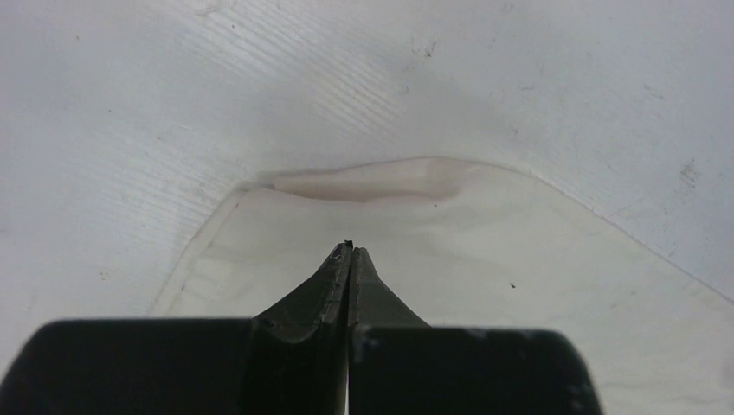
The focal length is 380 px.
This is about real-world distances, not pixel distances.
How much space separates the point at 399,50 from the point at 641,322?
0.262m

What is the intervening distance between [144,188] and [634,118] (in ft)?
0.914

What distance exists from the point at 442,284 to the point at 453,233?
3.5 centimetres

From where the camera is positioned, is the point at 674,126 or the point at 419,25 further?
the point at 674,126

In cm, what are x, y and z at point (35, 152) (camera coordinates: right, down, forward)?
(-15.8, -2.9, 17.7)

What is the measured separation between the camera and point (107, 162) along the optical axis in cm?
18.3

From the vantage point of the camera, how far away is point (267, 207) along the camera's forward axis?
0.202m

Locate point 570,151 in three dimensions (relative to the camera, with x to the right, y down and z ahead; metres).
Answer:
(0.123, -0.036, 0.221)

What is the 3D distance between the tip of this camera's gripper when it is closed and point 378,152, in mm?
74

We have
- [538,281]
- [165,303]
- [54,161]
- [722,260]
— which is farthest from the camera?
[722,260]

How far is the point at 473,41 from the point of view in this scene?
0.193 metres

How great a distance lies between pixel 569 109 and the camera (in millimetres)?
213

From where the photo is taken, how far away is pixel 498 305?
24.7 centimetres

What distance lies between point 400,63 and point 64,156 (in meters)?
0.171

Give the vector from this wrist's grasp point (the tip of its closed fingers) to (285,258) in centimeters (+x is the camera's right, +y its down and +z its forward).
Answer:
(-4.0, 0.9, 6.3)

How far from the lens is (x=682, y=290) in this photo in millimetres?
270

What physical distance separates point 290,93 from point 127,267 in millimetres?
128

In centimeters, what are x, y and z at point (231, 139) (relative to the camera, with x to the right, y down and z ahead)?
(-6.8, -3.7, 18.9)

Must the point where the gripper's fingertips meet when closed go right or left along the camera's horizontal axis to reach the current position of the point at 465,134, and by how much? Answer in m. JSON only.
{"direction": "right", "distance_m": 0.061}

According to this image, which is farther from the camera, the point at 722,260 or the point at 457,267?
the point at 722,260

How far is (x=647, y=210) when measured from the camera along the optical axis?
0.243 metres

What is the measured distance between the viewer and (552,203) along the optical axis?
229mm

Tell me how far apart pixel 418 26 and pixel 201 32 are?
0.105 metres

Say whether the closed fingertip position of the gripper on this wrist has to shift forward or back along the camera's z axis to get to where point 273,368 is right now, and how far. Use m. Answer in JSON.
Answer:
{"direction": "back", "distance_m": 0.106}

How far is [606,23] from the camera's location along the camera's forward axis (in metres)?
0.202

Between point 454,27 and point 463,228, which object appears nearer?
point 454,27

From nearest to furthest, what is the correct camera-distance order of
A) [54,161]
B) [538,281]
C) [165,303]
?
[54,161] → [165,303] → [538,281]
